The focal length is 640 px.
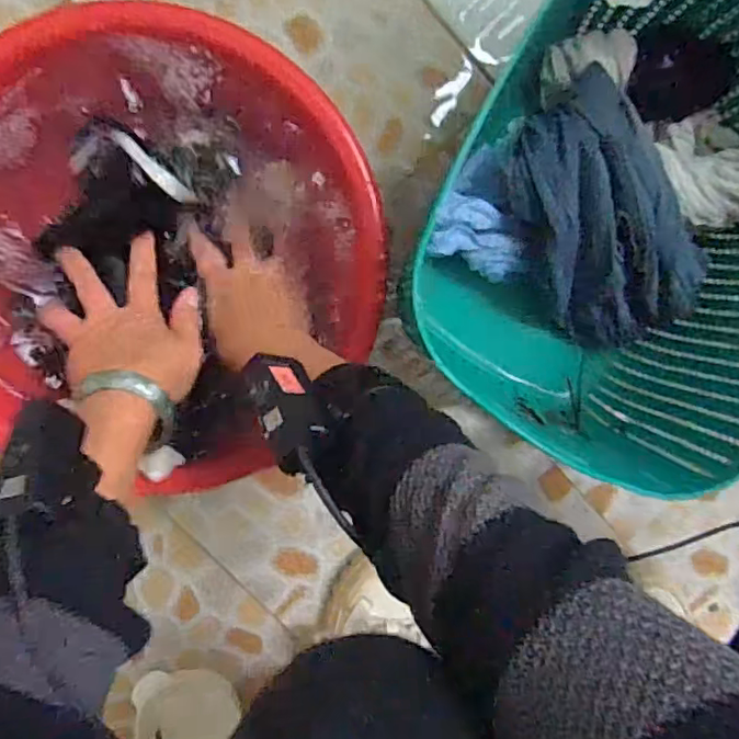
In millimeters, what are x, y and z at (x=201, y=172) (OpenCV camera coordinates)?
(-126, -145, 483)

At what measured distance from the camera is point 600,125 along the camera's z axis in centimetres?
50.1

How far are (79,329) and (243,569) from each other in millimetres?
283

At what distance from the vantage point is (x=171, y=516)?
23.60 inches

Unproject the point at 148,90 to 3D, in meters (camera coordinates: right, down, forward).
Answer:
(-0.161, -0.201, 0.472)

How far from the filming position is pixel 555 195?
0.527 metres

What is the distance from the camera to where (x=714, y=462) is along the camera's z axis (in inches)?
18.04

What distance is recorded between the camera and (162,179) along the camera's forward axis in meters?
0.481

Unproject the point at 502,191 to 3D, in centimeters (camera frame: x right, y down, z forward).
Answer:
(11.1, -14.7, 54.1)

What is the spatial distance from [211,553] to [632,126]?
0.533 metres

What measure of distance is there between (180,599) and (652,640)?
1.658 feet

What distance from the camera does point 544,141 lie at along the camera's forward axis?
51.8 centimetres

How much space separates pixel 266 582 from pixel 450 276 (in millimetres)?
346

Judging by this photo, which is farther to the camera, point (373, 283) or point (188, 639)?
point (188, 639)

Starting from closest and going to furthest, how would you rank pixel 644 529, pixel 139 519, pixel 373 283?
pixel 373 283 → pixel 139 519 → pixel 644 529

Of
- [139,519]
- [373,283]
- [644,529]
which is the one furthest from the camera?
[644,529]

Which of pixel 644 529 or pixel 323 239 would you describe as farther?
pixel 644 529

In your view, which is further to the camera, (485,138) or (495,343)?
(495,343)

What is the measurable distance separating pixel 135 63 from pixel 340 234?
0.188 m

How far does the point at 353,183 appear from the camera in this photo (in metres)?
0.482

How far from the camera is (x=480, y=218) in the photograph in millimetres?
545

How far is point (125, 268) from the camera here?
1.676ft

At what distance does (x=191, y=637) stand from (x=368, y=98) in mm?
540
